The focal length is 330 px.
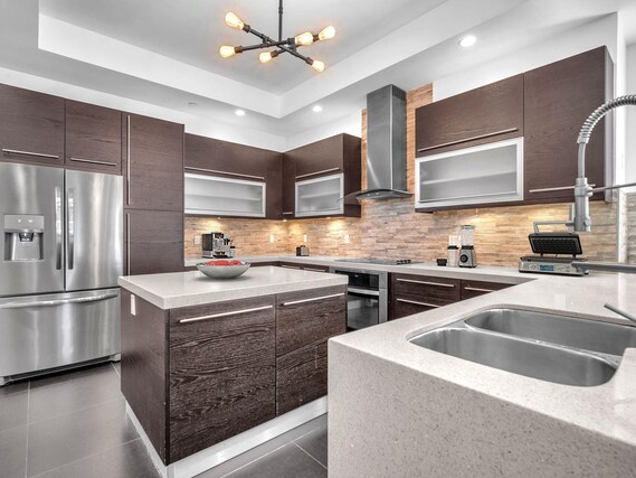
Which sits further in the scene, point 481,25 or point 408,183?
point 408,183

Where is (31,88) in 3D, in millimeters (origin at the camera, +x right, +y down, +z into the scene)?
(-2797, -1461, 3065)

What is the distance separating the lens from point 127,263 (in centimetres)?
313

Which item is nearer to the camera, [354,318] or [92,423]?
[92,423]

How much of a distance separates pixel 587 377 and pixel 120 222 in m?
3.45

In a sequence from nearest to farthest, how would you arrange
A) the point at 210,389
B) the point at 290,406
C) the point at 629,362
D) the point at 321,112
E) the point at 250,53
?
the point at 629,362 → the point at 210,389 → the point at 290,406 → the point at 250,53 → the point at 321,112

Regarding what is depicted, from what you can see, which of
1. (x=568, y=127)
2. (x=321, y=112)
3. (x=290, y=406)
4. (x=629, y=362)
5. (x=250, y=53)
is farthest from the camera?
(x=321, y=112)

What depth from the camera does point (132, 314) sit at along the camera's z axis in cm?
183

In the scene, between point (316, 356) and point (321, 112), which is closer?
point (316, 356)

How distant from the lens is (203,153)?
403 cm

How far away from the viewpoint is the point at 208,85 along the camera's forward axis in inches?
146

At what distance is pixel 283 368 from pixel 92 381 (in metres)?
1.89

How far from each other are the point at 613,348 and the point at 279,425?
63.2 inches

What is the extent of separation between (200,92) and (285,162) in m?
1.55

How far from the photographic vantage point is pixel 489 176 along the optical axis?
2901 millimetres

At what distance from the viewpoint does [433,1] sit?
2.71 meters

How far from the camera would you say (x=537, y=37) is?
2.78 m

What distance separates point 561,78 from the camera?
247 cm

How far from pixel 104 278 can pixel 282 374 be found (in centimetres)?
215

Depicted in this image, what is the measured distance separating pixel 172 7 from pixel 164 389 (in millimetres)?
2922

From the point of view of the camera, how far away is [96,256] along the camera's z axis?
292 cm

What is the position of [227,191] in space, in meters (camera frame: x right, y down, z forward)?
(-1.22, -0.63, 4.34)

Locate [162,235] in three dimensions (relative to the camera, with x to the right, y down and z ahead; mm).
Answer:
(-1646, -36, 3381)
